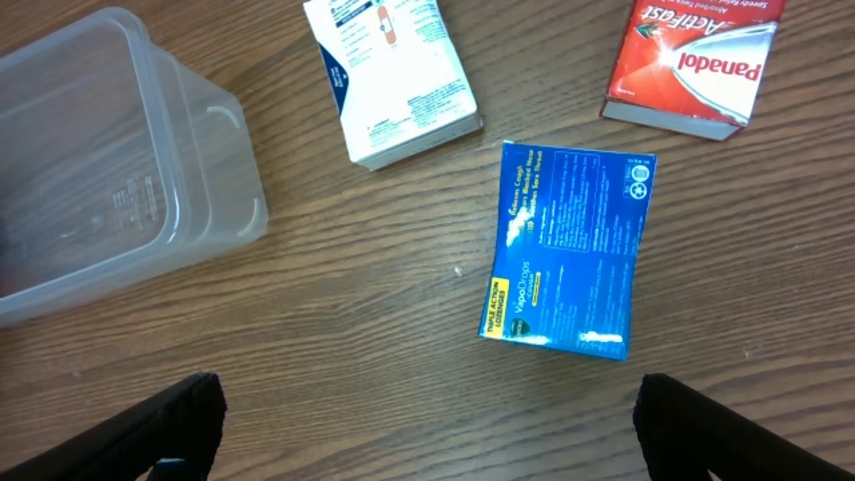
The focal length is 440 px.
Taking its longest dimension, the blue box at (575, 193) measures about 0.108 m.
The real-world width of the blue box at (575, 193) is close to 0.072 m.
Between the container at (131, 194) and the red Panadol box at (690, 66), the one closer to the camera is the red Panadol box.
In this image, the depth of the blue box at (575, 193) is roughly 0.233 m.
